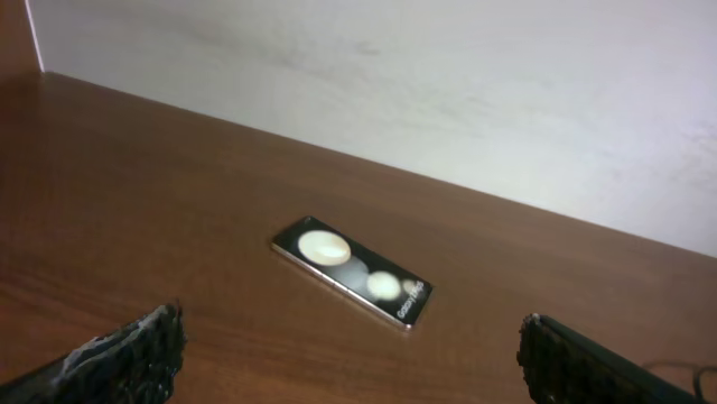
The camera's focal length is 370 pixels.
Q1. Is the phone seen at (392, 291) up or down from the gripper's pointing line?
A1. Down.

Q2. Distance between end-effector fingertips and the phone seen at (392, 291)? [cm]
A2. About 26.9cm.

